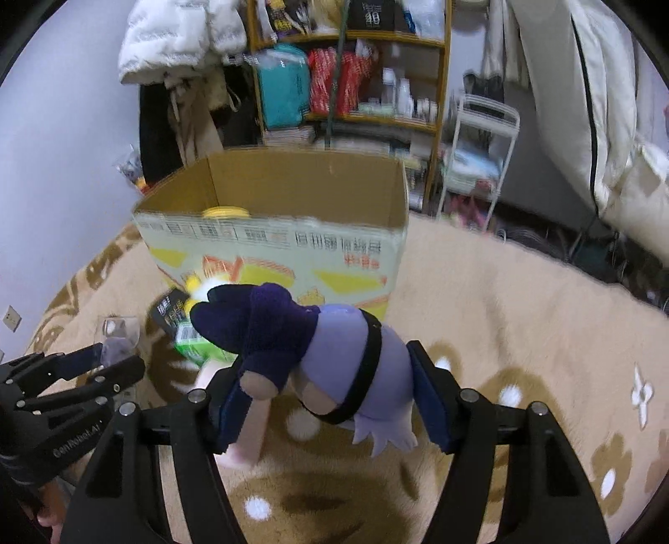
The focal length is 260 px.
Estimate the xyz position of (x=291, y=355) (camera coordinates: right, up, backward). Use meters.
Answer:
(-0.015, -0.029, -0.092)

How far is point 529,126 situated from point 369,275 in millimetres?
1183

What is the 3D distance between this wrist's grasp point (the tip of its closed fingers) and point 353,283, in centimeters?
7.2

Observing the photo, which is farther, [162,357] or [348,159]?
[348,159]

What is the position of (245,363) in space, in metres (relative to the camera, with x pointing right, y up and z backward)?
(-0.032, -0.031, -0.086)

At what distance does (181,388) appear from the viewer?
0.641ft

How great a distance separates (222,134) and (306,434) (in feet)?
3.73

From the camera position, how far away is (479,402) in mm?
68

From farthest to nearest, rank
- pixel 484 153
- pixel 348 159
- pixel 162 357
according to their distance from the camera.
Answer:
pixel 484 153 > pixel 348 159 > pixel 162 357

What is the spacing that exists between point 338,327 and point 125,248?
43.9 cm

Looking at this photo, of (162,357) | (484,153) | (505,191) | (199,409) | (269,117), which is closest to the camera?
(199,409)

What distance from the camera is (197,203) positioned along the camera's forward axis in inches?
11.31

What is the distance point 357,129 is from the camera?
87.3 centimetres

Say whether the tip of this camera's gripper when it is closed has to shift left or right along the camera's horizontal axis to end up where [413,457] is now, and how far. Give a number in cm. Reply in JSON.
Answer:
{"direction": "right", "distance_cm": 6.2}

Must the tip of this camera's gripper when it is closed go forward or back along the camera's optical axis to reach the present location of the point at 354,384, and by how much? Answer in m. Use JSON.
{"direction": "back", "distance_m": 0.040}

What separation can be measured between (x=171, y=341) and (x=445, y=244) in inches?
13.88

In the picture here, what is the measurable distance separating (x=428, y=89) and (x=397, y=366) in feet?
3.70

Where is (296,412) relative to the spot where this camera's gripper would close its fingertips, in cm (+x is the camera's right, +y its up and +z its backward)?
(-3.1, -7.2, -5.9)

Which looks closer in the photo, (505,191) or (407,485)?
(407,485)

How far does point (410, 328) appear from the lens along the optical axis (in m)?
0.24

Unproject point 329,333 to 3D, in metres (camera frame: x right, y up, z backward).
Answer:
(-0.002, -0.021, -0.097)

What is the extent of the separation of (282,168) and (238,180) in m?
0.07

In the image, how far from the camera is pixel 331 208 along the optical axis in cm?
30.8

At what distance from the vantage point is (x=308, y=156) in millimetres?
266

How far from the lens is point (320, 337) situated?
9.6cm

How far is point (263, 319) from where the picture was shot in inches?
3.54
